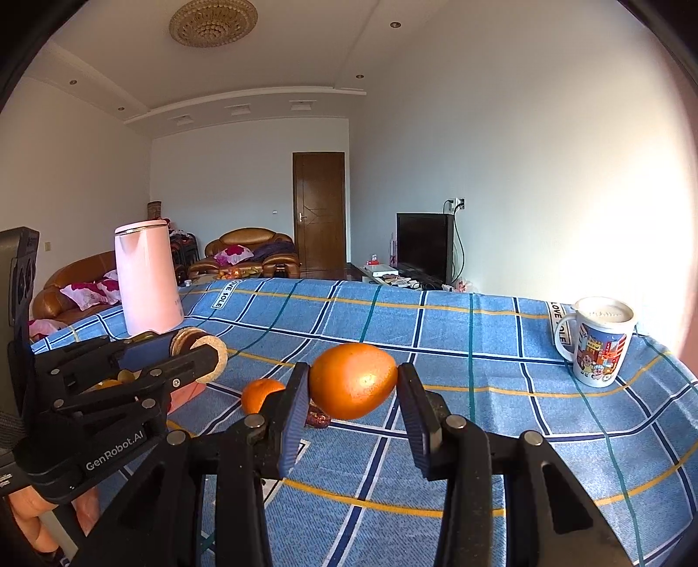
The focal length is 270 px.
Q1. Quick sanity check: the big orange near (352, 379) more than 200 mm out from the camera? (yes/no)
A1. No.

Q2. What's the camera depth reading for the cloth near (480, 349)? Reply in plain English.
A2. Looking through the camera, the cloth near (480, 349) is about 334 mm away.

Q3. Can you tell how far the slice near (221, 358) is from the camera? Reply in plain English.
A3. The camera is separated from the slice near (221, 358) by 156 mm.

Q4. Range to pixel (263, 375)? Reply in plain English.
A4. Pixel (263, 375) lies at roughly 304 mm from the camera.

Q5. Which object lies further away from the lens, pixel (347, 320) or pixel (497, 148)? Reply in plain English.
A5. Of pixel (347, 320) and pixel (497, 148), the one farther from the camera is pixel (497, 148).

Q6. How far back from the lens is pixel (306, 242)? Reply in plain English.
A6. Pixel (306, 242) appears at a camera distance of 4360 mm.

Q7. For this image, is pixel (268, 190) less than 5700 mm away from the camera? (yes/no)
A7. Yes.

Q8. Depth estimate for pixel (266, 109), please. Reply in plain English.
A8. The depth at pixel (266, 109) is 3170 mm.

